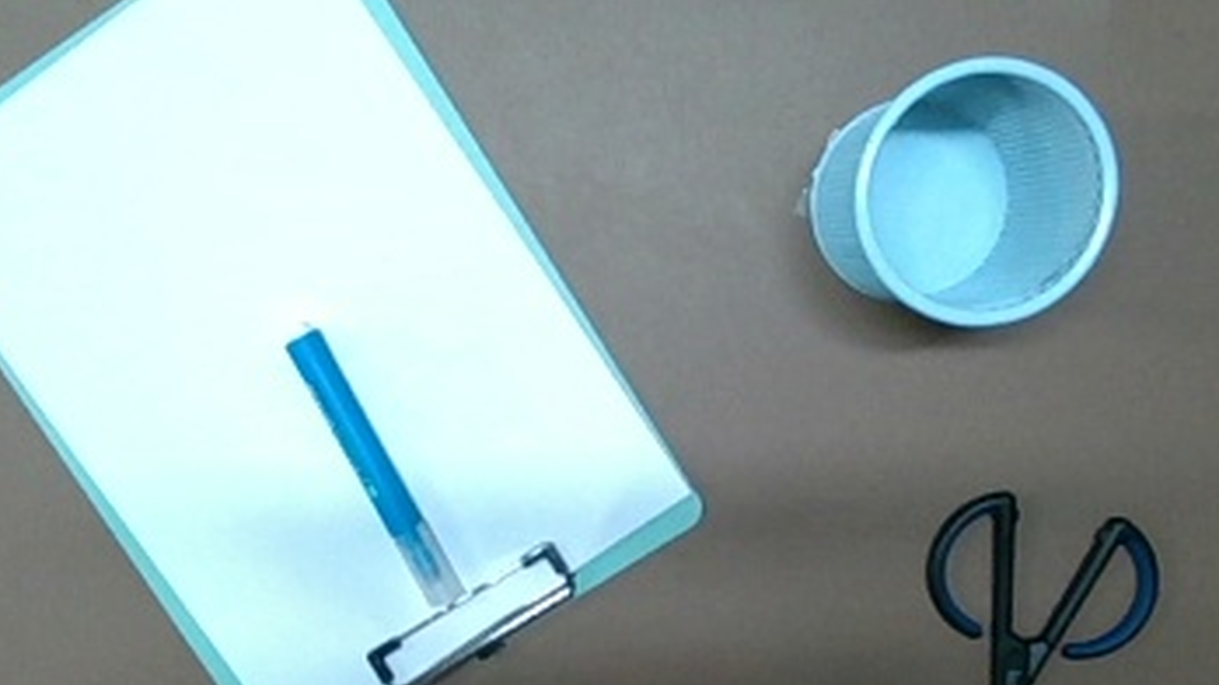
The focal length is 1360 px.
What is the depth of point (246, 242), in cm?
56.5
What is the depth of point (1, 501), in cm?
58.8
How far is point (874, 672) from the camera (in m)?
0.588
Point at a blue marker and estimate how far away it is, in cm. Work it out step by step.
Position in the image: (316, 361)
Endpoints: (299, 335), (452, 606)
Size in pixels = √((452 − 299)² + (606 − 335)²) = 311 px
Real size ≈ 13.2 cm
Depth = focal length × real size ÷ size in pixels = 1360 × 13.2 ÷ 311 = 57.7 cm
